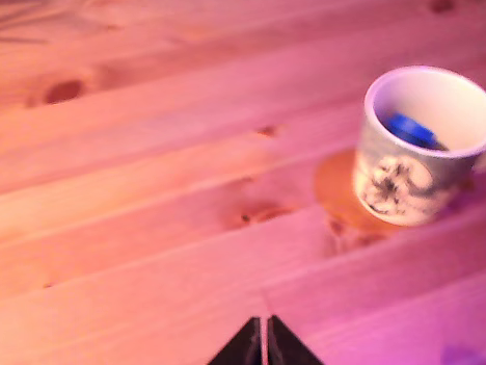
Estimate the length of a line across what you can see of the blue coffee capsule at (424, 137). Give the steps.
Real span ≈ 4.8 cm
Opposite edges: (390, 120), (444, 148)
Span in the image = √((444 - 390)² + (148 - 120)²) = 61 px
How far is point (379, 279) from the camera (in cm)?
32.4
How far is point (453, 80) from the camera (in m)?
0.322
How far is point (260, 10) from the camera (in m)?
0.507
